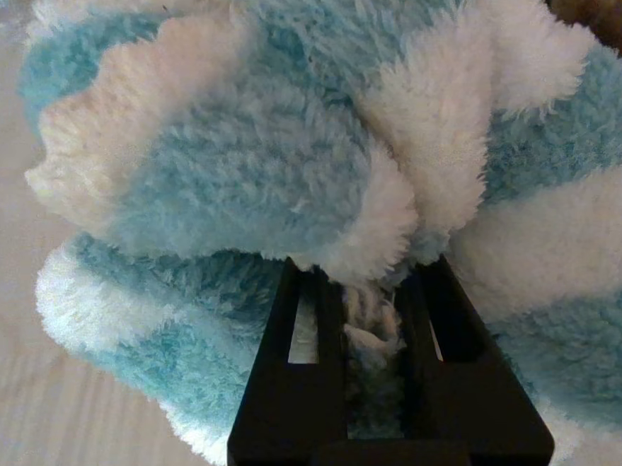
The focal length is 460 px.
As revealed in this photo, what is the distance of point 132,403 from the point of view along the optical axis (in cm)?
25.8

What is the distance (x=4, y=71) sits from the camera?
0.335m

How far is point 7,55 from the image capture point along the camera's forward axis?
1.102ft

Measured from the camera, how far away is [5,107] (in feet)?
1.084

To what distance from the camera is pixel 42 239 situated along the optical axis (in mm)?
296

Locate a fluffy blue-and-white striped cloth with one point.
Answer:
[325, 191]

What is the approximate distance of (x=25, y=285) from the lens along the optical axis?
11.34 inches
